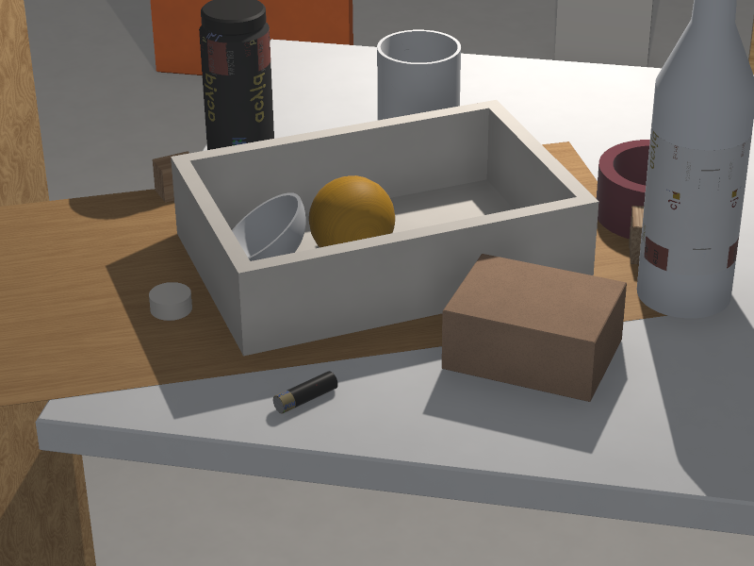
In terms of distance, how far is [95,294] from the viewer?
4.441 ft

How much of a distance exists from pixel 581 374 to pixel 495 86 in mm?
541

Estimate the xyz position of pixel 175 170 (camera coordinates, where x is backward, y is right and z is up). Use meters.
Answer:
(-1.388, -0.168, 0.094)

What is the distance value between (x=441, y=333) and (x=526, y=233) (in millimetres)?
105

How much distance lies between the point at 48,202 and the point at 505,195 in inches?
16.09

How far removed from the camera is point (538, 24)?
3.886m

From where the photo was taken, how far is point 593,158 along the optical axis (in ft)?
5.086

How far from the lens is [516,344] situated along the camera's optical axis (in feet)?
4.010

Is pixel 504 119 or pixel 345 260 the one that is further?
pixel 504 119

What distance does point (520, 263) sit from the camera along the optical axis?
1.288m

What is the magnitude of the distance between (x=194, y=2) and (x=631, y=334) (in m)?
2.431

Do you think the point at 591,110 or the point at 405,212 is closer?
the point at 405,212

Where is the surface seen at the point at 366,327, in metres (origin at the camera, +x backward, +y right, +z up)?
(-1.306, -0.009, -0.035)

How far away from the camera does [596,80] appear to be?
5.554 feet

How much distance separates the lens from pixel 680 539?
7.693 feet

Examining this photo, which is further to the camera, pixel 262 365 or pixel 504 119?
pixel 504 119

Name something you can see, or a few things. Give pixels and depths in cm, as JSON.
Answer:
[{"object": "bowl", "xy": [270, 225], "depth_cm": 140.2}, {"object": "jar", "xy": [236, 73], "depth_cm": 147.4}]

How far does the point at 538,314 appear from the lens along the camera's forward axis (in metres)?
1.226
